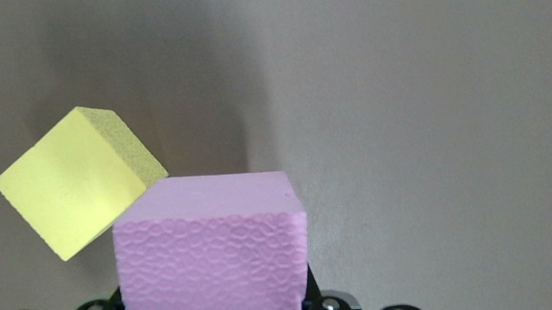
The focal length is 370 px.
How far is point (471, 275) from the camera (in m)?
0.259
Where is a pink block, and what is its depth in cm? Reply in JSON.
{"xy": [211, 271], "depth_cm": 11.9}
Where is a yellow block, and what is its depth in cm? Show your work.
Location: (72, 187)
Endpoints: (28, 223), (132, 131)
Size in the image = sqrt((132 - 28)**2 + (223 - 131)**2) = 139 px
Real size ~ 7.9 cm
Depth = focal length * real size / size in the image = 370 * 7.9 / 139 = 21.0 cm
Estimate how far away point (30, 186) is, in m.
0.196
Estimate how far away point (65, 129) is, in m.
0.196
